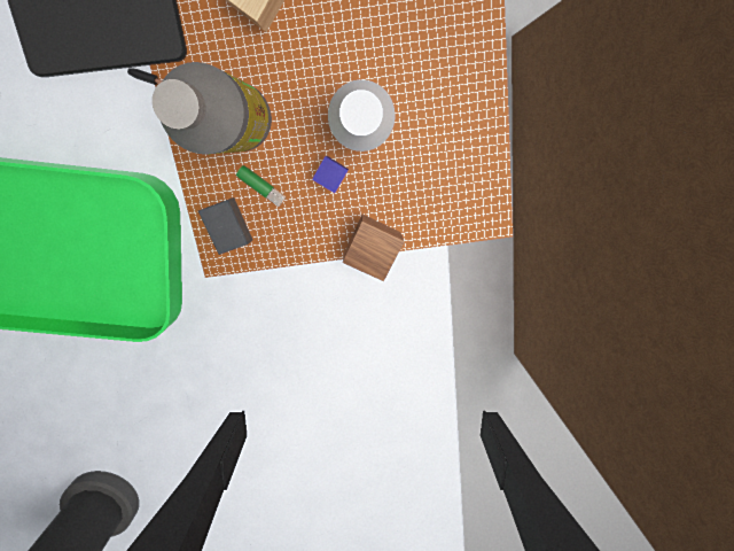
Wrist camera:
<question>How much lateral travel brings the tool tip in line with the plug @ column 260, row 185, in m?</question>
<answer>Left by 0.103 meters.</answer>
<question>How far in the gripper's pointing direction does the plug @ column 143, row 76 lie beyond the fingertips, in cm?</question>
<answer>About 31.7 centimeters.</answer>
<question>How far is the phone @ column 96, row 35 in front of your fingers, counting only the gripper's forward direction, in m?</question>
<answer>About 0.319 meters.</answer>
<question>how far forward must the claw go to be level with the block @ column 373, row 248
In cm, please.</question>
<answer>About 27.6 centimeters.</answer>
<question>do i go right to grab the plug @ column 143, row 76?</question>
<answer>No.</answer>
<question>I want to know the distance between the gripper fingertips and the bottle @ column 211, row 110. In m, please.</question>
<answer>About 0.248 meters.</answer>
